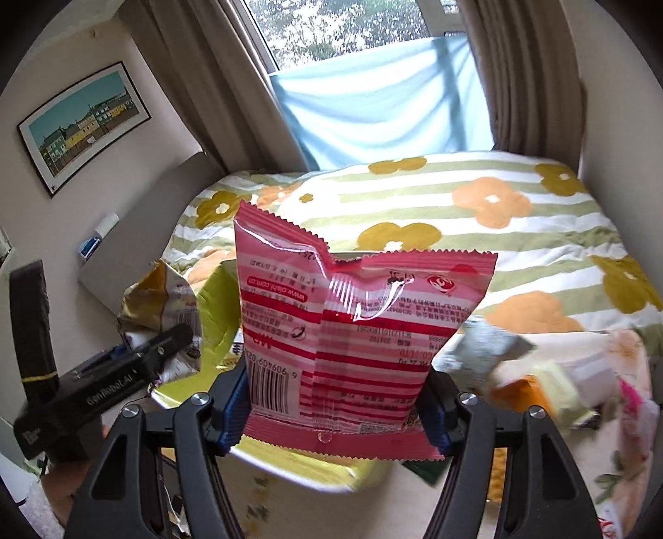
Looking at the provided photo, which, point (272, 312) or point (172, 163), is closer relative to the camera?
point (272, 312)

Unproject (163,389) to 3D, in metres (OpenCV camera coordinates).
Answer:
(-0.235, 0.149, 0.278)

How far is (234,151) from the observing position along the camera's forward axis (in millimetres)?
1316

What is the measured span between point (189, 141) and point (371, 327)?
1727mm

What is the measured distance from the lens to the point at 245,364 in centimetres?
9.8

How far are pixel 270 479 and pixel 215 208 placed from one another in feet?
3.98

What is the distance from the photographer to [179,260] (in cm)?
98.7

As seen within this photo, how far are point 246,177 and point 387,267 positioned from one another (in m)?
1.45

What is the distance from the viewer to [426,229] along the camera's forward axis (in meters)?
0.72

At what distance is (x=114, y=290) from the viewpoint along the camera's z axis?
840mm

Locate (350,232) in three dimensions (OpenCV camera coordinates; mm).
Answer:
(62, -168, 828)

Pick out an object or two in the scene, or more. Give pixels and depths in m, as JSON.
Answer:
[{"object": "pink striped plastic packet", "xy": [356, 332], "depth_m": 0.084}]

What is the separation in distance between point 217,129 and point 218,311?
4.337 feet

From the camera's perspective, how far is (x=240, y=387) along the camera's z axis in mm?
85

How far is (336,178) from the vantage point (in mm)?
1074

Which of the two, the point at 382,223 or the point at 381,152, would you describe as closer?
the point at 382,223

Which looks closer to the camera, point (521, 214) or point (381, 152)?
point (521, 214)

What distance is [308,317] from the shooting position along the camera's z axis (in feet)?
0.29
